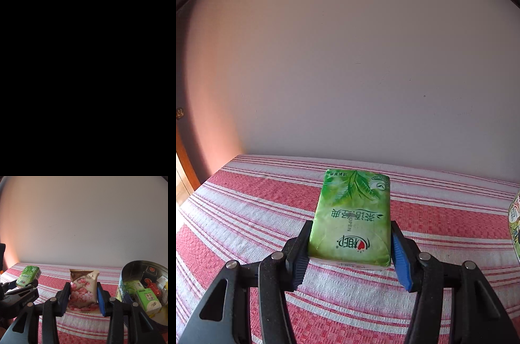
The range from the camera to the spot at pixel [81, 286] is 103 mm.
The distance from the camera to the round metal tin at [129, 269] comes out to 241 mm.
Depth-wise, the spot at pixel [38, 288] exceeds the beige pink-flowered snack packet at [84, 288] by 125 mm.
